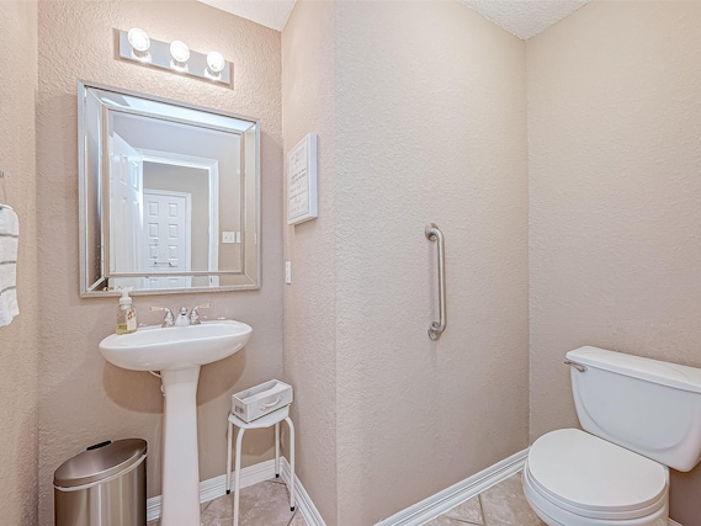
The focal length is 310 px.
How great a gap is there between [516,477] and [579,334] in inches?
33.4

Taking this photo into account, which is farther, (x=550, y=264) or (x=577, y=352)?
(x=550, y=264)

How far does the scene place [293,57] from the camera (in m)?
1.58

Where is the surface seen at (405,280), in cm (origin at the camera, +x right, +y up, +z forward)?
(24, -7, 136)

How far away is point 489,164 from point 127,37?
5.92 ft

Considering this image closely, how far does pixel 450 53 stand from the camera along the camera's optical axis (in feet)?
4.95

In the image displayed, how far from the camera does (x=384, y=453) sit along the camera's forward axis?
1.33 metres

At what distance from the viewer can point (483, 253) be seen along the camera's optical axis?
163 cm

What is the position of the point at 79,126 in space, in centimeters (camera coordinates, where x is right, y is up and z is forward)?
(-113, 57, 129)

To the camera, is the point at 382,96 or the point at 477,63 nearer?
the point at 382,96

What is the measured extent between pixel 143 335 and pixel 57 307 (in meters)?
0.35

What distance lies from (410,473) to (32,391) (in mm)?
1577

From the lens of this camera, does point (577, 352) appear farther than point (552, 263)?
No

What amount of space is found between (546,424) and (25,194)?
2652mm

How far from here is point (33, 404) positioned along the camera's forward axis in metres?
1.20

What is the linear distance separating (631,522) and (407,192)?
4.26 ft

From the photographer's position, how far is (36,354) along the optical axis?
1.22 metres

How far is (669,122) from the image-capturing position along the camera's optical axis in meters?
1.34

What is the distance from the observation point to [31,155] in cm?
118

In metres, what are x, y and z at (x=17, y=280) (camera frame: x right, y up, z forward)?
(-1.17, -0.06, 1.07)

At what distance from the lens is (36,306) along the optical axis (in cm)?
122
